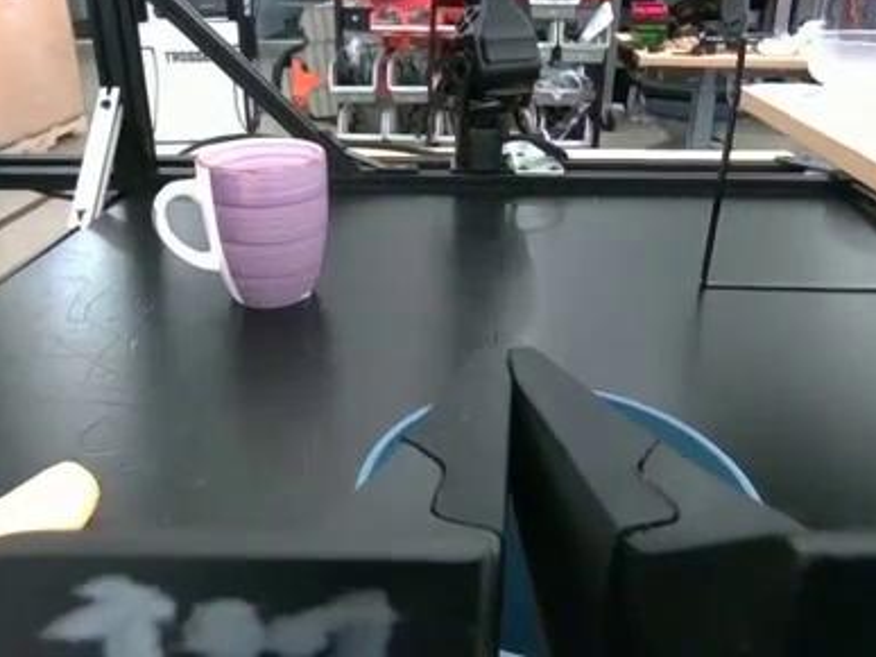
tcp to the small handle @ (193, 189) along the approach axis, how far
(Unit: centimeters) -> 39
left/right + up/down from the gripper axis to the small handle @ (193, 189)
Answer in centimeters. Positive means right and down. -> (-18, 8)
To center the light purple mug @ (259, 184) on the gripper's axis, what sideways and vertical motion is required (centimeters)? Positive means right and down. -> (-12, 7)
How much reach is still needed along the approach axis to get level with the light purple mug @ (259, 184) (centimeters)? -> 36
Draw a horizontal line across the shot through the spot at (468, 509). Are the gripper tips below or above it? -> above
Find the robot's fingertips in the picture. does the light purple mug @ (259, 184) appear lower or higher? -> higher
